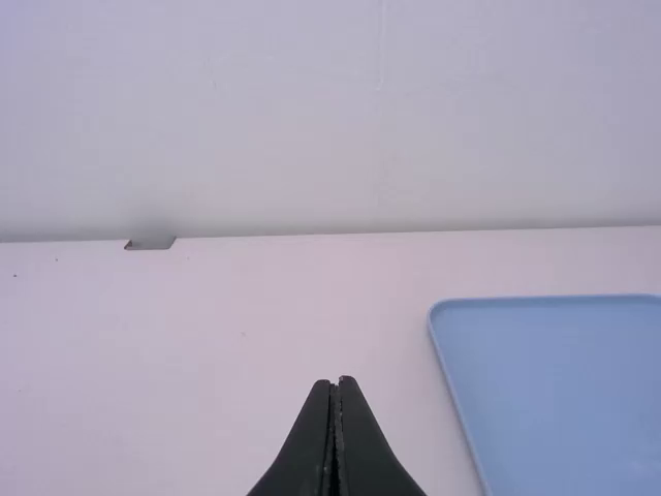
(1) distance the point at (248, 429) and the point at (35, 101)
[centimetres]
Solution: 49.1 cm
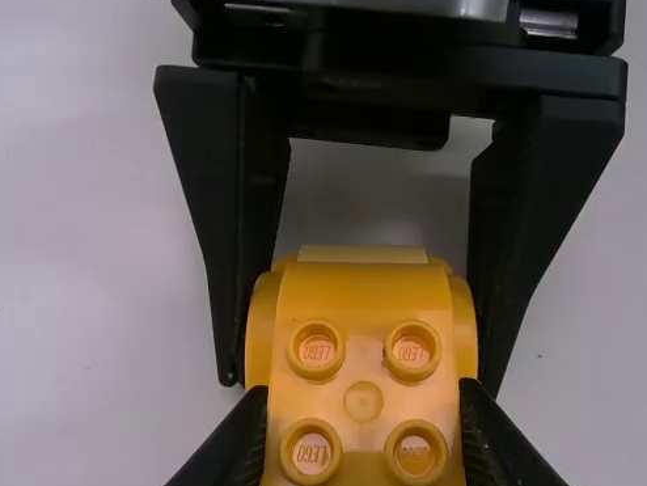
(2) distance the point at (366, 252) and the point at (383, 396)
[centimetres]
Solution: 4.2 cm
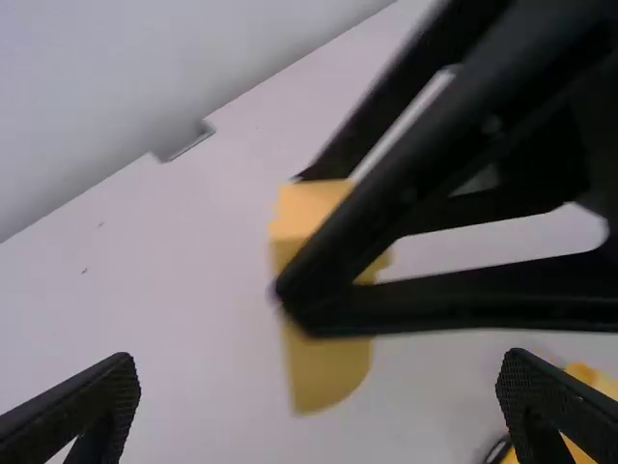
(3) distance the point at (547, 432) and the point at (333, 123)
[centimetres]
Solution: 34.1 cm
